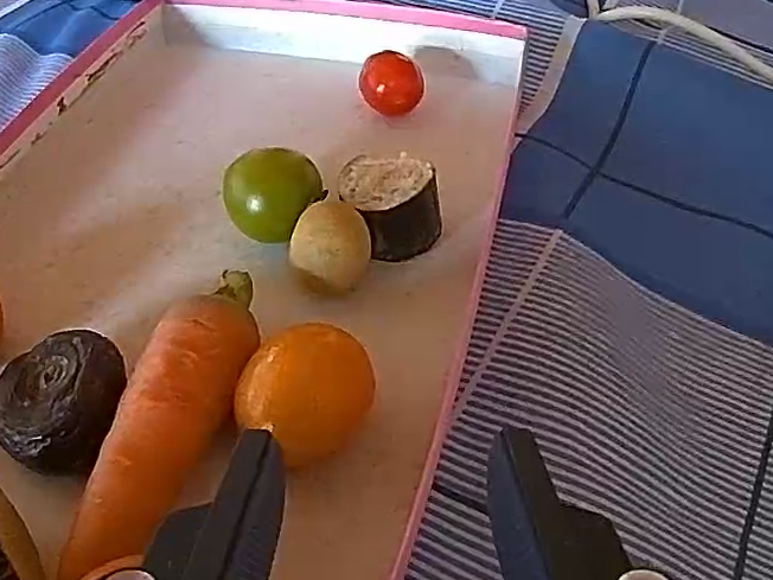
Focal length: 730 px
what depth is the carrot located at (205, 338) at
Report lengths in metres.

about 0.188 metres

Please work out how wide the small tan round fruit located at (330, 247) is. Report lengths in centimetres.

about 2.6 centimetres

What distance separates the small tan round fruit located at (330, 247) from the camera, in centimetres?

about 22.2 centimetres

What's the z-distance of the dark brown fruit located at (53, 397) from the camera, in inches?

about 7.0 inches

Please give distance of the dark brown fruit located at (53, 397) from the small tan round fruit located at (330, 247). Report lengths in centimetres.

about 9.3 centimetres

